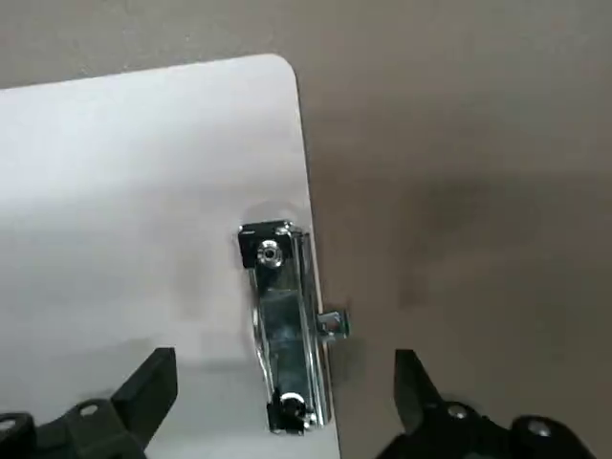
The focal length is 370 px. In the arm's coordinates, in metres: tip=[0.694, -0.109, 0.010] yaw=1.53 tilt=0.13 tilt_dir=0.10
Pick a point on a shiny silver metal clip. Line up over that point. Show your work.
Shiny silver metal clip: pixel (284, 325)
Spot straight below the gripper: (288, 353)
Gap right in the picture ~ -0.002 m
Gap up in the picture ~ 0.013 m
Picture right, in the arm's axes = (cos(yaw), sin(yaw)) = (cos(1.53), sin(1.53)) = (0.041, 0.999)
Picture up, in the arm's axes = (-sin(yaw), cos(yaw)) = (-0.999, 0.041)
Move = gap right * picture right + gap up * picture up = -0.002 * (0.041, 0.999) + 0.013 * (-0.999, 0.041) = (-0.013, -0.001) m
Target = tip + move = (0.694, -0.109) + (-0.013, -0.001) = (0.681, -0.110) m
Distance to move = sqrt((-0.013)**2 + (-0.001)**2) = 0.013 m
Lined up before moving (within 0.02 m)? 0.013 < 0.02, so yes
